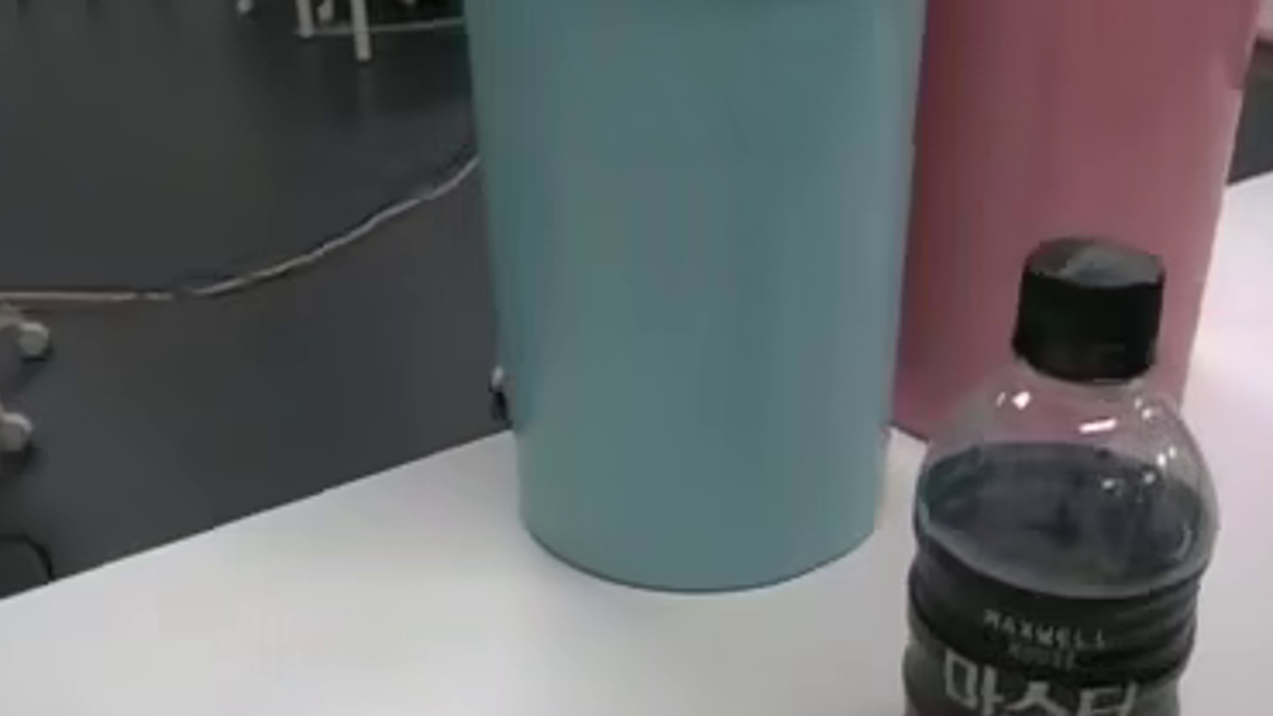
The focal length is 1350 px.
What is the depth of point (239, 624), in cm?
48.4
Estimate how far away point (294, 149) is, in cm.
380.8
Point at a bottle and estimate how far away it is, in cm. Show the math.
Pixel: (1051, 624)
Endpoints: (909, 572), (1196, 630)
Span in the image = sqrt((1196 - 909)^2 + (630 - 572)^2) = 293 px
Actual span: about 6.7 cm
Distance from the camera = focal length * actual span / span in the image = 1350 * 6.7 / 293 = 30.9 cm
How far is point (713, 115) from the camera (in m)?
0.407
